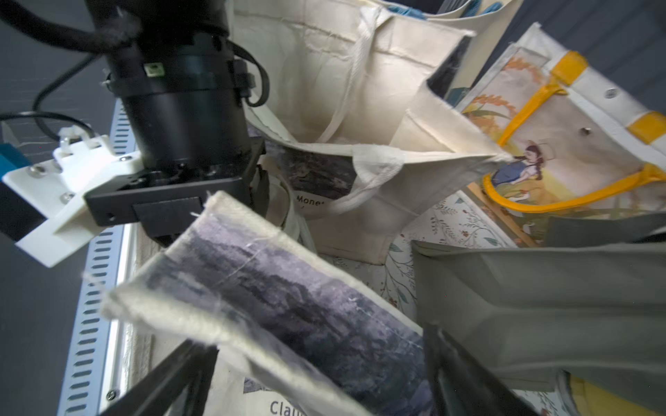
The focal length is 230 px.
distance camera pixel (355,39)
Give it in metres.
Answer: roughly 0.247 metres
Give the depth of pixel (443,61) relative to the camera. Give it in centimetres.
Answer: roughly 20.2 centimetres
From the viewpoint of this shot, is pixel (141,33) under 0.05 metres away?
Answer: no
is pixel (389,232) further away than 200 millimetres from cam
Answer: yes
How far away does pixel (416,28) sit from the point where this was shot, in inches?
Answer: roughly 8.7 inches
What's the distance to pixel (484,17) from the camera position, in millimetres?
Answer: roughly 326 millimetres
